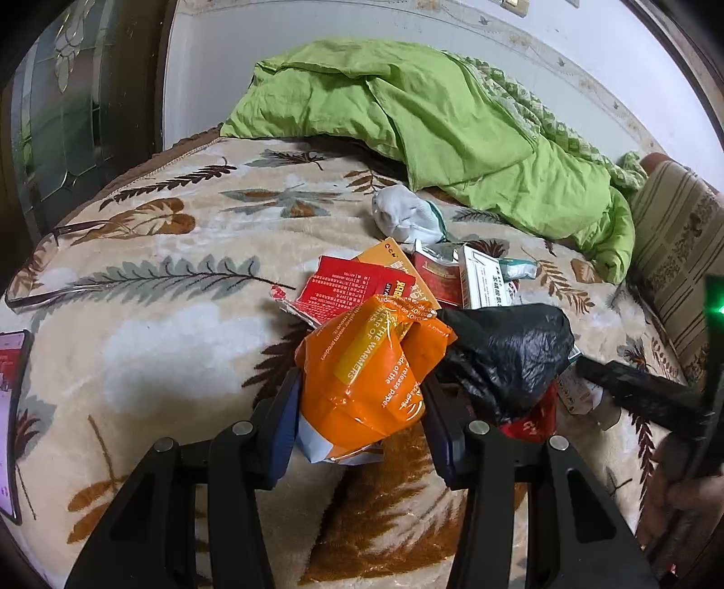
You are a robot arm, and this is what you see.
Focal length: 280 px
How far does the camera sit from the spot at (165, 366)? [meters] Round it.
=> Around 0.14 m.
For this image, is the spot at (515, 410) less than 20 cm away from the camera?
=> Yes
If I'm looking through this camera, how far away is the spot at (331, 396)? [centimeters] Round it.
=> That's 9 cm.
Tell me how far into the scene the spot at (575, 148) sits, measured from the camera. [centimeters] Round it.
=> 52 cm or so.
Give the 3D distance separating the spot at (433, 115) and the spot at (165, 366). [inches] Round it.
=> About 20 in, straight-line.
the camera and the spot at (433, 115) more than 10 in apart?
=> Yes
